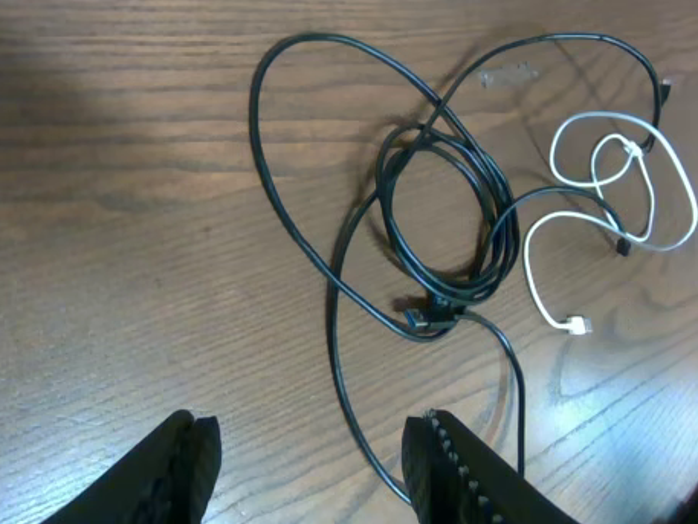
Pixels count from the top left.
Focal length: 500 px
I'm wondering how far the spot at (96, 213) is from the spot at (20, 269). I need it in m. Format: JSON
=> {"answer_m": 0.042}
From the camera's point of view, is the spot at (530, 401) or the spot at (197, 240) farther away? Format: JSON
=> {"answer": "spot at (530, 401)"}
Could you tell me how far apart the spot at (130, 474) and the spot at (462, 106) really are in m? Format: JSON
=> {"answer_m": 0.380}
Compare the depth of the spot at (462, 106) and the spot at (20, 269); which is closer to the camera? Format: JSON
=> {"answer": "spot at (20, 269)"}
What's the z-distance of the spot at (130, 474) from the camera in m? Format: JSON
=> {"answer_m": 0.066}
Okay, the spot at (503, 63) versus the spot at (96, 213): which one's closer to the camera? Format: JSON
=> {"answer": "spot at (96, 213)"}
